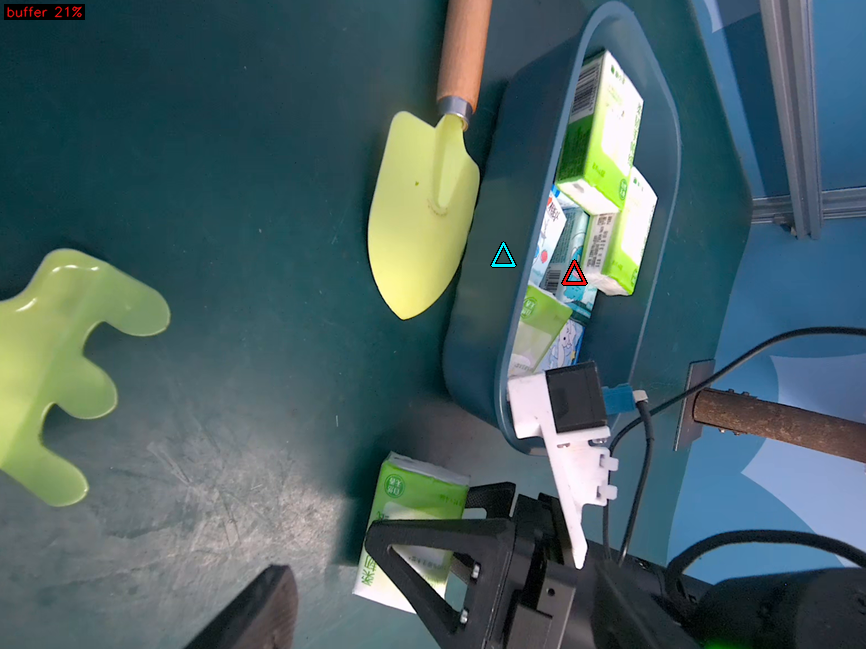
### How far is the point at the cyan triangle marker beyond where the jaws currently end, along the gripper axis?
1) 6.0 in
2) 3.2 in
1) 6.0 in

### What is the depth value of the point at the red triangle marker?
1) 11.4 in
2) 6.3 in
1) 11.4 in

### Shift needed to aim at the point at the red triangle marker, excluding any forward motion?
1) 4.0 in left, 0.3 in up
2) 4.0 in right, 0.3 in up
2) 4.0 in right, 0.3 in up

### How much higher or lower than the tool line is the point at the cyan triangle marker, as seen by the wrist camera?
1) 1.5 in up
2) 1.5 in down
1) 1.5 in up

